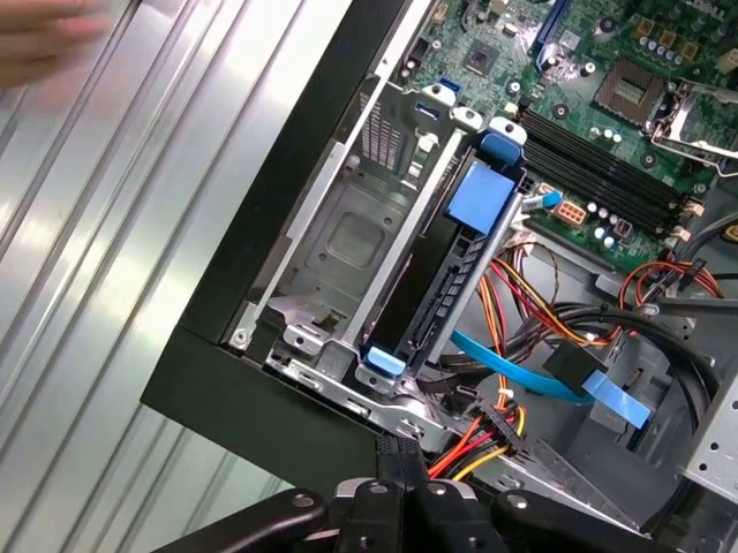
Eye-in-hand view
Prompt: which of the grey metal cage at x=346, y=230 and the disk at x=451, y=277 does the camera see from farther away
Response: grey metal cage

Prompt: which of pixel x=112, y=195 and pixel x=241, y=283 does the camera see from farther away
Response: pixel x=112, y=195

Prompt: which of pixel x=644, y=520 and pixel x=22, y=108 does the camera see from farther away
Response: pixel x=22, y=108

